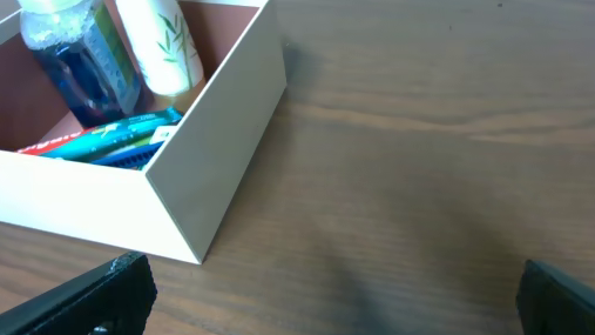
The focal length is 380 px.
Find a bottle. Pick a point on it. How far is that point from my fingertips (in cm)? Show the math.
Where the fingertips would meet: pixel (329, 289), depth ≈ 9.5 cm
Bottle: pixel (68, 32), depth ≈ 25.5 cm
Forward = object depth − fingertip depth = 25.5 − 9.5 = 16.0 cm
Right of the fingertips ≈ -17.6 cm
Down from the fingertips ≈ -11.3 cm
Straight-line distance = √(forward² + right² + down²) = √(16.0² + (-17.6)² + (-11.3)²) = 26.3 cm
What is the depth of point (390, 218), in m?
0.26
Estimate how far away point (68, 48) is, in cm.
25.7
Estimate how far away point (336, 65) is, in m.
0.38
